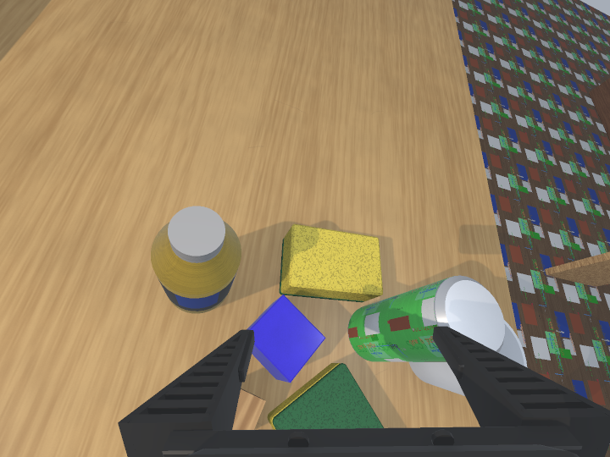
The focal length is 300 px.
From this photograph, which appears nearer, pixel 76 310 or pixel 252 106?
pixel 76 310

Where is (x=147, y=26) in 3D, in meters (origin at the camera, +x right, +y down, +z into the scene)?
(-0.196, -0.252, 0.372)

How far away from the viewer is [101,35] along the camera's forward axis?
34.5cm

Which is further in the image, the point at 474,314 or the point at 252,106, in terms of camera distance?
the point at 252,106

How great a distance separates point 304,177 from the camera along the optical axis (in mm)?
354

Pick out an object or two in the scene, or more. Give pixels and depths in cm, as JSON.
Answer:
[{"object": "sponge", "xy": [330, 265], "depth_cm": 27.3}, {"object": "block", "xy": [284, 339], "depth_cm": 22.6}, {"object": "can", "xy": [417, 317], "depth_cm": 19.8}, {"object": "bottle", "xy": [196, 259], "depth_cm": 16.4}, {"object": "cube", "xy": [247, 410], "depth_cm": 22.0}]

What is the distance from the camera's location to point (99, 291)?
0.25 metres

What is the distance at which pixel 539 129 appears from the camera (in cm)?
215.6

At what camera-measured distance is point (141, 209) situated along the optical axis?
28.2 cm

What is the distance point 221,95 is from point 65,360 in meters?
0.31

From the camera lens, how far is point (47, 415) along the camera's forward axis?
0.21 m

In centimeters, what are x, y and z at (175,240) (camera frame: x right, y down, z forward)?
(-6.9, 0.7, 15.9)

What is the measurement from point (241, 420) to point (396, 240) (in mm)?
246

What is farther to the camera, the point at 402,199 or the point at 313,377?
the point at 402,199

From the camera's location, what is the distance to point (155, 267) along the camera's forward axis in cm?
18.4

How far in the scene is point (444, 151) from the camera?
45.1cm

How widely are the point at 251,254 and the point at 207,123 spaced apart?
164mm

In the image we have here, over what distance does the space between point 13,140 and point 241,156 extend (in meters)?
0.20
